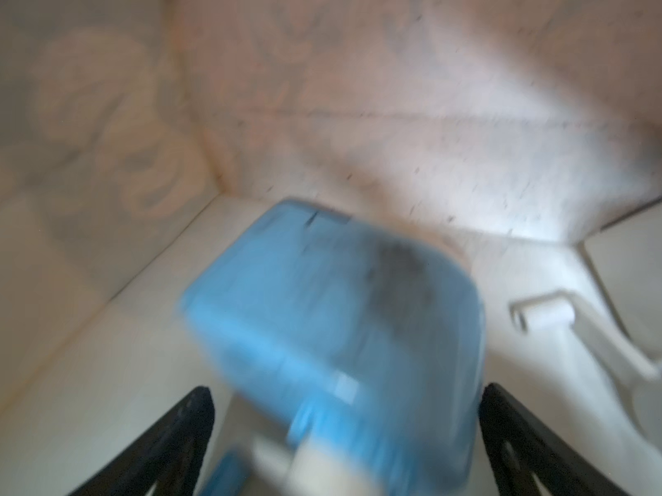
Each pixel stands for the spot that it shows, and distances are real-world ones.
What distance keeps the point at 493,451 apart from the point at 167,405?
13.4 cm

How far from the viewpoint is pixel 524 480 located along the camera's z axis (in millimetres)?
77

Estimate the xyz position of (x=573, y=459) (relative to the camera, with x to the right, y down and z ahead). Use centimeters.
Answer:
(5.6, 4.6, 6.2)

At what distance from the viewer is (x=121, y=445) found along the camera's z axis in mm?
125

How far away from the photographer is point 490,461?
9.0 centimetres

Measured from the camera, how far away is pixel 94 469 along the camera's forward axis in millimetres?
122

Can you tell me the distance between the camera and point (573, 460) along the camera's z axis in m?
0.06

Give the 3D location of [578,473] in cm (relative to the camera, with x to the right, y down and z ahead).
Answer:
(5.5, 4.6, 5.8)

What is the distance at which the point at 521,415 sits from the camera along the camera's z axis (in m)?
0.08

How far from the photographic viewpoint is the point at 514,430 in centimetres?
7.8

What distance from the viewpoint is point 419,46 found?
124 mm

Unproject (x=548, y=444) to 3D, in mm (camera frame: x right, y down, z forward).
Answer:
(54, 46, 66)

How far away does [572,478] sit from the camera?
5.8cm
